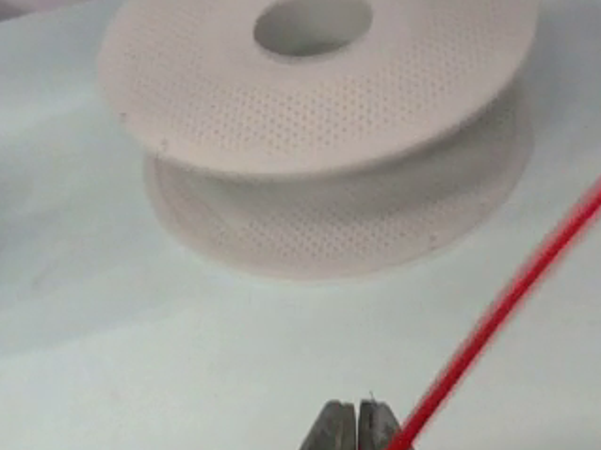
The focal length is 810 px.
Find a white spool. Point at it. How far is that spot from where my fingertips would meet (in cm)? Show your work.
Where the fingertips would meet: pixel (358, 420), depth ≈ 14.9 cm
White spool: pixel (402, 149), depth ≈ 31.0 cm
Ahead = object depth − fingertip depth = 31.0 − 14.9 = 16.1 cm
Right of the fingertips ≈ 1.6 cm
Down from the fingertips ≈ -8.5 cm
Distance = √(ahead² + right² + down²) = √(16.1² + 1.6² + (-8.5)²) = 18.3 cm
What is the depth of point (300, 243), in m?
0.37
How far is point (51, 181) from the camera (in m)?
0.42
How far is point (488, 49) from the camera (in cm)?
33.6
